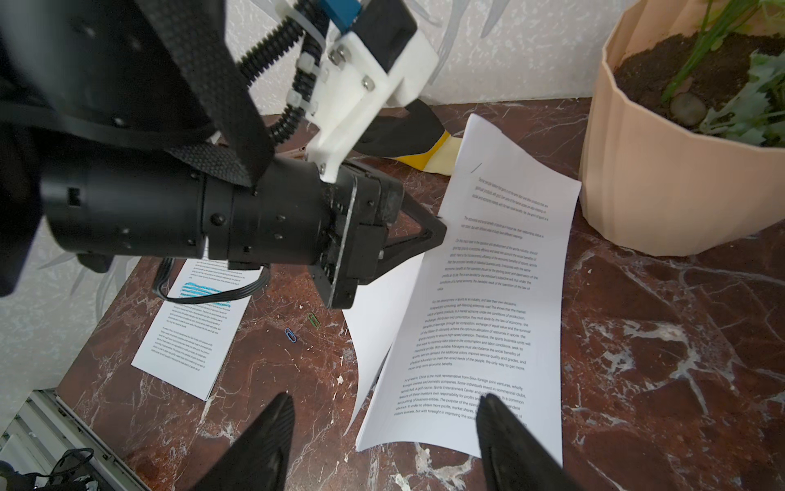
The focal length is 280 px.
left/right distance from the fingertips to the pot at (663, 183)
Tell me briefly.
About 22.3 centimeters right, I think.
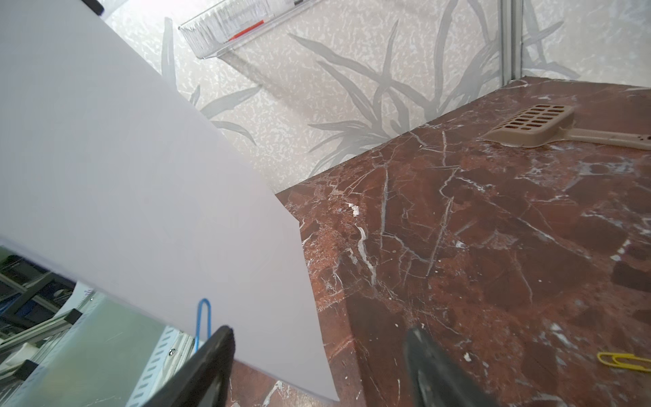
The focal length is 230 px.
left/right distance from the fingertips to the blue paperclip at (202, 319)
Tell me briefly.
About 5.3 centimeters left, I think.
